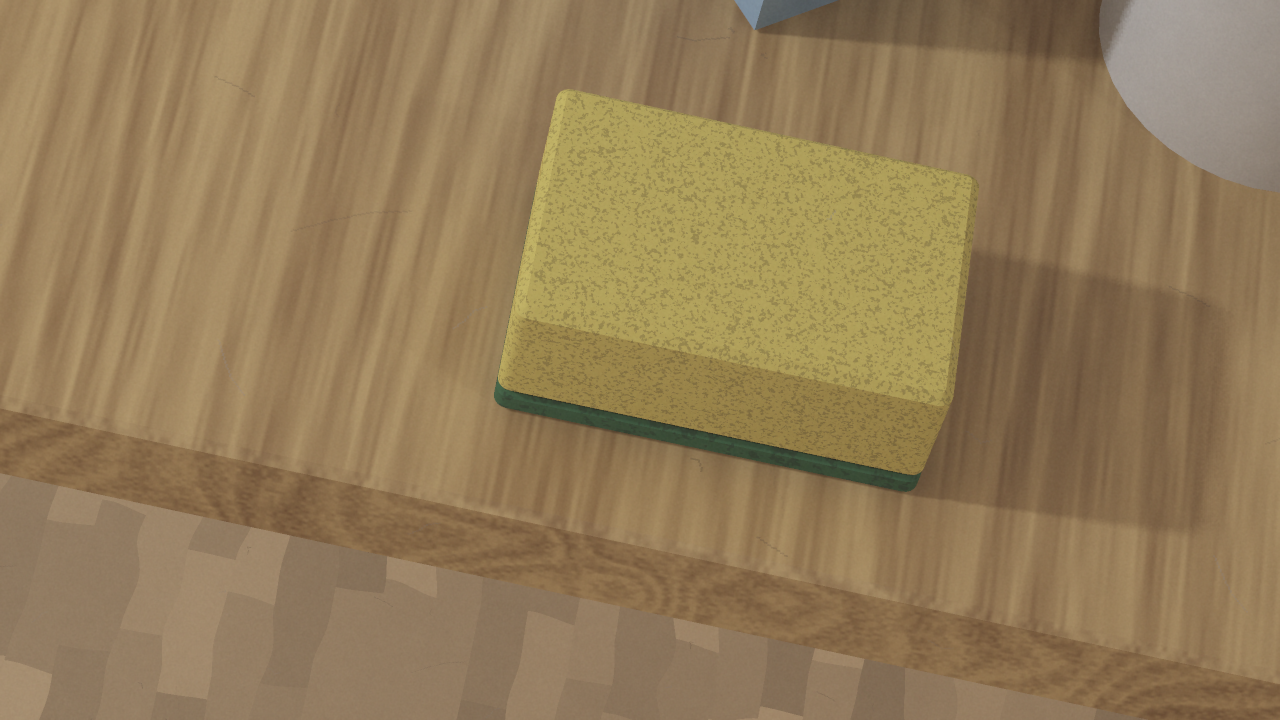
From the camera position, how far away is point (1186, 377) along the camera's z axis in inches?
33.71

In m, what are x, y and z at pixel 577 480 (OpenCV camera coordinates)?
(-0.013, 0.025, 0.818)

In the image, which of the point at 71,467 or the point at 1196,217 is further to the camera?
the point at 1196,217

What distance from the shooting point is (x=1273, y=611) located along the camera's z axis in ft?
2.714

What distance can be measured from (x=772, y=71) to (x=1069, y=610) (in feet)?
0.482

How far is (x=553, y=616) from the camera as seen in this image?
1493mm

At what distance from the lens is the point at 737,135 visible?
0.825 metres

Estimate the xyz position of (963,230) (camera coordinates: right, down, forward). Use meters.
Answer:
(0.068, -0.027, 0.821)

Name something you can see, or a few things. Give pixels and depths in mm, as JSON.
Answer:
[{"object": "sponge", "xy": [740, 291], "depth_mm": 804}]

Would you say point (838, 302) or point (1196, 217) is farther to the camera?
point (1196, 217)

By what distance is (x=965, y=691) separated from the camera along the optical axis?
4.932 feet

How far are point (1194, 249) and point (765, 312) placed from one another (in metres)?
0.123

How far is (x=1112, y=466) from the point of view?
33.10 inches

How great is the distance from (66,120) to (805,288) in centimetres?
16.7

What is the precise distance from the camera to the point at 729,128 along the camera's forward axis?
82.6 cm

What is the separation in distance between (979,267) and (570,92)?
10.4cm

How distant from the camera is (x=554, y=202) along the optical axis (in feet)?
2.654
